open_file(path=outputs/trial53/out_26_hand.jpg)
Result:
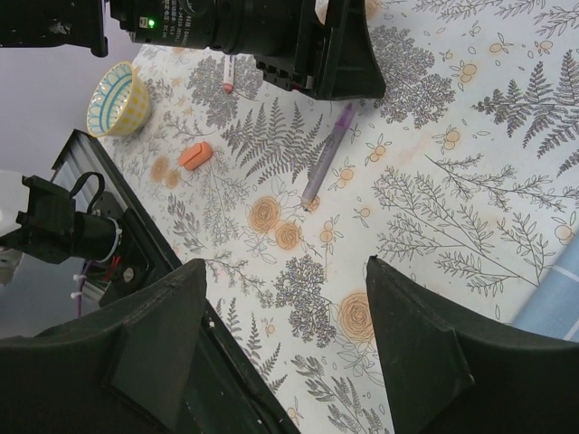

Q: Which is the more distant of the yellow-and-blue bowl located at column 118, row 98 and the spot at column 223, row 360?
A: the yellow-and-blue bowl located at column 118, row 98
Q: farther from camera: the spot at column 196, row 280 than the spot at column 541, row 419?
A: yes
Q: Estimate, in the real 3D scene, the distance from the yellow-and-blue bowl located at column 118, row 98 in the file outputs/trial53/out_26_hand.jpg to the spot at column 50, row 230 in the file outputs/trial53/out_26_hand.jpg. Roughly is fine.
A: 27 centimeters
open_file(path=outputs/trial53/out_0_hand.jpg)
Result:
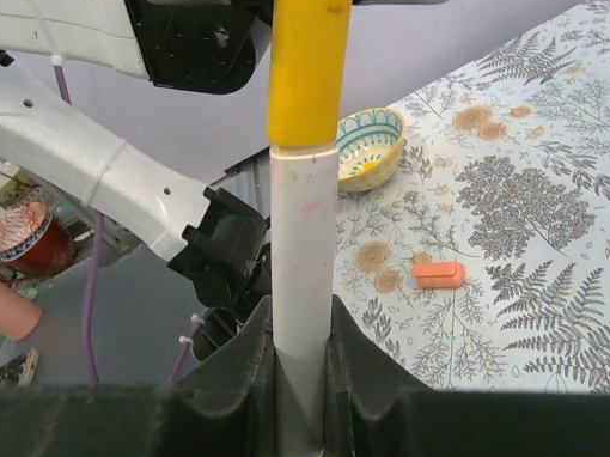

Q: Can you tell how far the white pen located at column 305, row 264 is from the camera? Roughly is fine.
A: 9 centimeters
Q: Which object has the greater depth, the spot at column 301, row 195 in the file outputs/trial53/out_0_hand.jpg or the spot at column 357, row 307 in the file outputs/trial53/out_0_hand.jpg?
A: the spot at column 357, row 307 in the file outputs/trial53/out_0_hand.jpg
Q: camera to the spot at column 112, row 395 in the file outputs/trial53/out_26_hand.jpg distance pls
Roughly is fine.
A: 7 centimeters
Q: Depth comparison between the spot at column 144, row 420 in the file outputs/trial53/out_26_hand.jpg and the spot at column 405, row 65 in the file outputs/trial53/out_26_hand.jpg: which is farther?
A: the spot at column 405, row 65 in the file outputs/trial53/out_26_hand.jpg
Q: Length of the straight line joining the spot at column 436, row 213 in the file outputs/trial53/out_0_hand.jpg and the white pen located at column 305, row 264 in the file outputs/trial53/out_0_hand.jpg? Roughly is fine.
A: 42 centimeters
